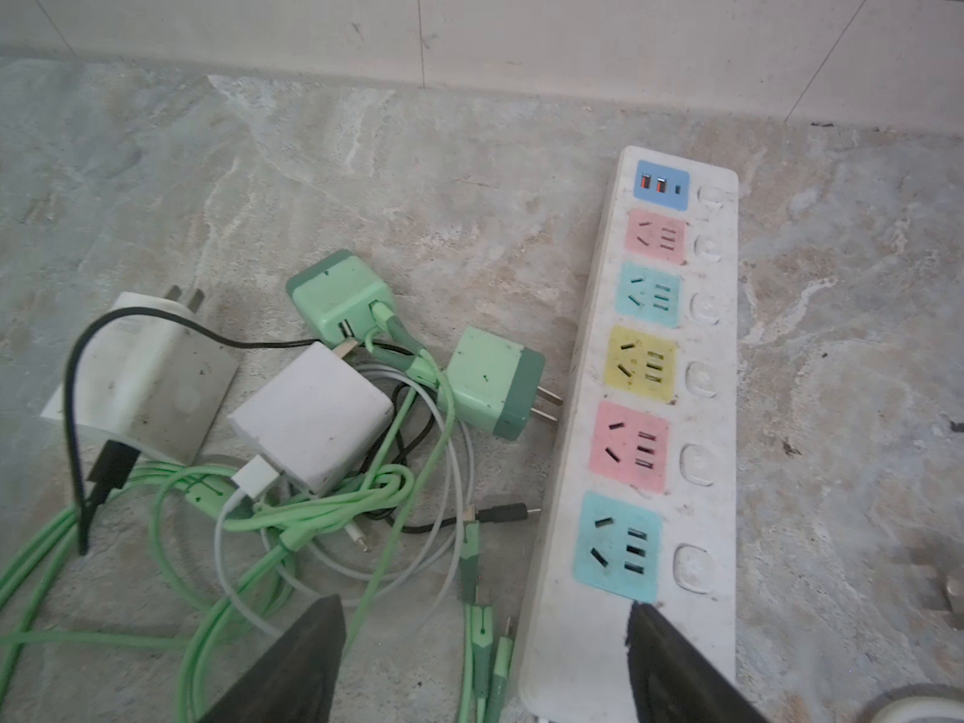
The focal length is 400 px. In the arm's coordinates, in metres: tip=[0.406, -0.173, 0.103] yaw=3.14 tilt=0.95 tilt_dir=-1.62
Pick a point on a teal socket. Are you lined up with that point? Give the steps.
Teal socket: pixel (616, 544)
Where the gripper would land if it went straight down: (467, 616)
Error right in the image ≈ 0.060 m
Error up in the image ≈ 0.024 m
Image right, in the arm's axes = (cos(yaw), sin(yaw)) = (cos(3.14), sin(3.14)) = (-1.000, 0.002)
Image up, in the arm's axes = (-sin(yaw), cos(yaw)) = (-0.002, -1.000)
Move = error right · image right + error up · image up = 0.060 · (-1.000, 0.002) + 0.024 · (-0.002, -1.000) = (-0.060, -0.024) m
Target = tip + move = (0.406, -0.173) + (-0.060, -0.024) = (0.346, -0.197) m
Length of the move = √((-0.060)² + (-0.024)²) = 0.065 m
Lined up (within 0.02 m)? 0.065 ≥ 0.02, so no
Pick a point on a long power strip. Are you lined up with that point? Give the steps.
Long power strip: pixel (726, 407)
Where the gripper would land if it went straight down: (467, 616)
Error right in the image ≈ 0.123 m
Error up in the image ≈ 0.082 m
Image right, in the arm's axes = (cos(yaw), sin(yaw)) = (cos(3.14), sin(3.14)) = (-1.000, 0.002)
Image up, in the arm's axes = (-sin(yaw), cos(yaw)) = (-0.002, -1.000)
Move = error right · image right + error up · image up = 0.123 · (-1.000, 0.002) + 0.082 · (-0.002, -1.000) = (-0.123, -0.082) m
Target = tip + move = (0.406, -0.173) + (-0.123, -0.082) = (0.283, -0.255) m
Length of the move = √((-0.123)² + (-0.082)²) = 0.148 m
Lined up (within 0.02 m)? 0.148 ≥ 0.02, so no
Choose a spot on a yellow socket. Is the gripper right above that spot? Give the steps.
Yellow socket: pixel (642, 363)
Where the gripper would land if it went straight down: (467, 616)
Error right in the image ≈ 0.085 m
Error up in the image ≈ 0.103 m
Image right, in the arm's axes = (cos(yaw), sin(yaw)) = (cos(3.14), sin(3.14)) = (-1.000, 0.002)
Image up, in the arm's axes = (-sin(yaw), cos(yaw)) = (-0.002, -1.000)
Move = error right · image right + error up · image up = 0.085 · (-1.000, 0.002) + 0.103 · (-0.002, -1.000) = (-0.085, -0.103) m
Target = tip + move = (0.406, -0.173) + (-0.085, -0.103) = (0.321, -0.276) m
Length of the move = √((-0.085)² + (-0.103)²) = 0.134 m
Lined up (within 0.02 m)? 0.134 ≥ 0.02, so no
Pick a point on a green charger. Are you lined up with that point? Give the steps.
Green charger: pixel (491, 381)
Where the gripper would land if it went straight down: (467, 616)
Error right in the image ≈ 0.009 m
Error up in the image ≈ 0.093 m
Image right, in the arm's axes = (cos(yaw), sin(yaw)) = (cos(3.14), sin(3.14)) = (-1.000, 0.002)
Image up, in the arm's axes = (-sin(yaw), cos(yaw)) = (-0.002, -1.000)
Move = error right · image right + error up · image up = 0.009 · (-1.000, 0.002) + 0.093 · (-0.002, -1.000) = (-0.009, -0.093) m
Target = tip + move = (0.406, -0.173) + (-0.009, -0.093) = (0.397, -0.266) m
Length of the move = √((-0.009)² + (-0.093)²) = 0.093 m
Lined up (within 0.02 m)? 0.093 ≥ 0.02, so no
